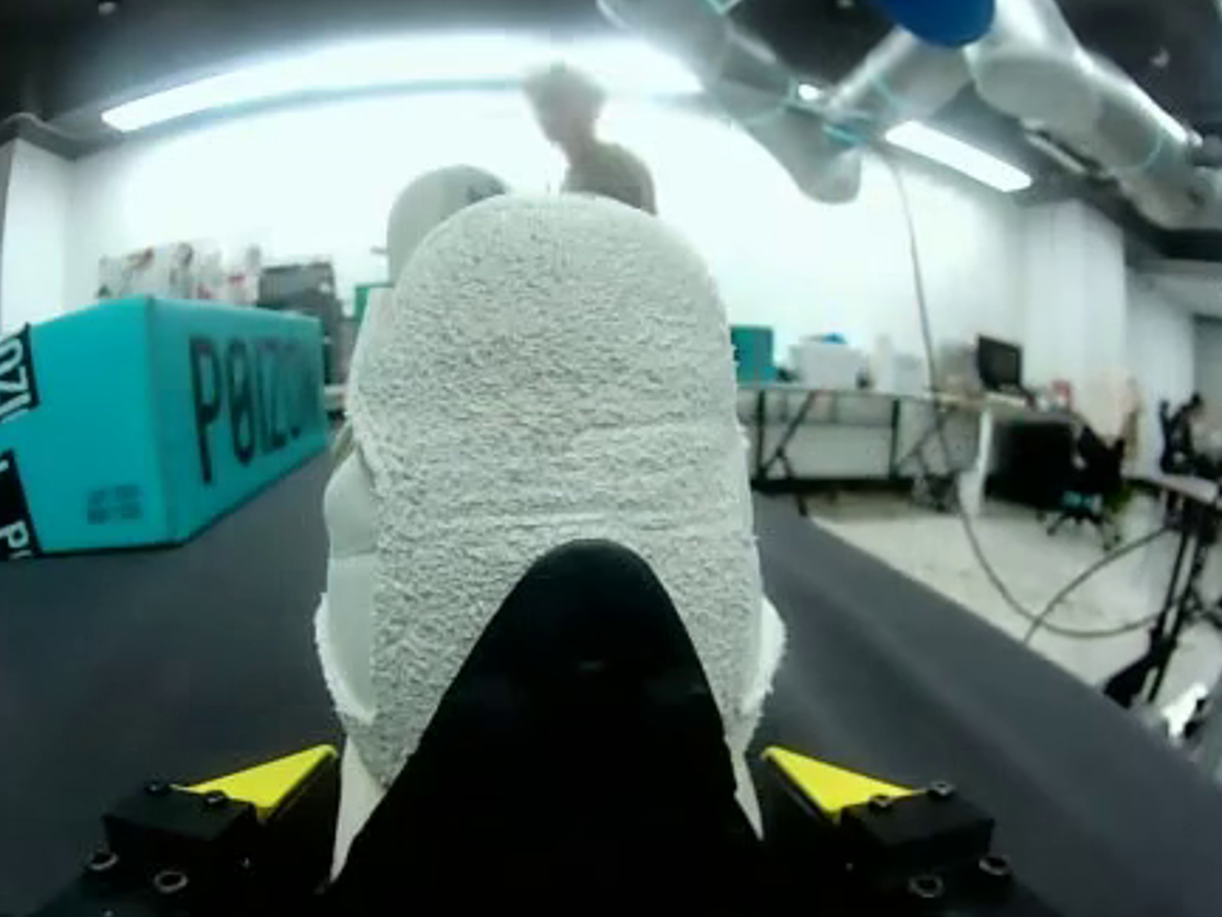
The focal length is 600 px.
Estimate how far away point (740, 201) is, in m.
2.934
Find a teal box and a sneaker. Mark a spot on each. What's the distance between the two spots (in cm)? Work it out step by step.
Teal box: pixel (128, 424), depth ≈ 29.0 cm
Sneaker: pixel (551, 469), depth ≈ 7.9 cm
Offset across the image ≈ 26.4 cm
Depth offset = 29.0 - 7.9 = 21.1 cm
Distance = √(offset across the image² + depth offset²) = √(26.4² + 21.1²) = 33.8 cm
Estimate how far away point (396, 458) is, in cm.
8.0
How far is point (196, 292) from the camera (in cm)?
270.4
